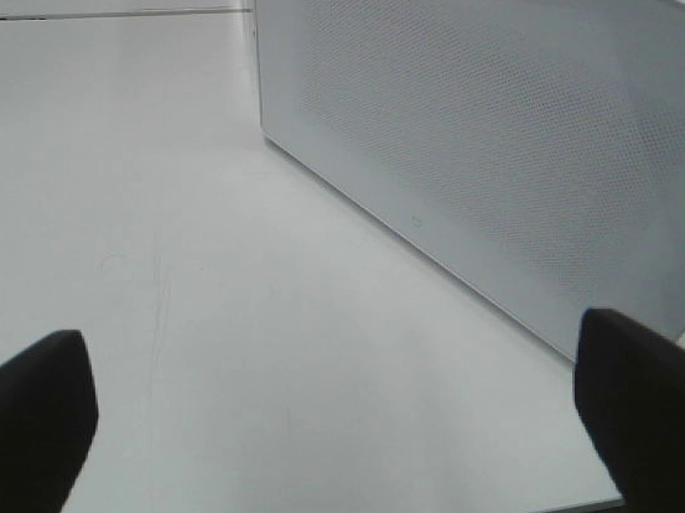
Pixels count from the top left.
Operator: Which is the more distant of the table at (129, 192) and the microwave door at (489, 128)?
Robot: That's the table.
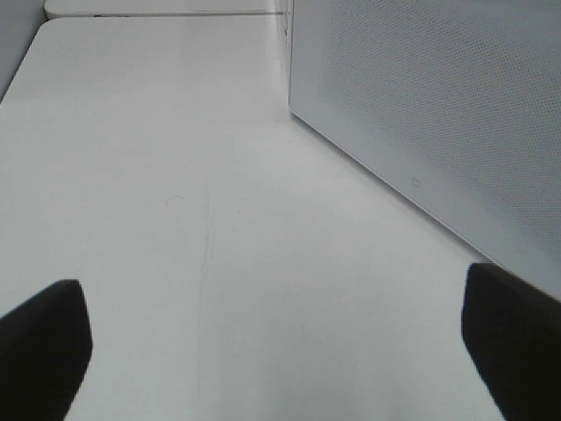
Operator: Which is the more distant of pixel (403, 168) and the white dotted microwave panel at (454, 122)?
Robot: That's pixel (403, 168).
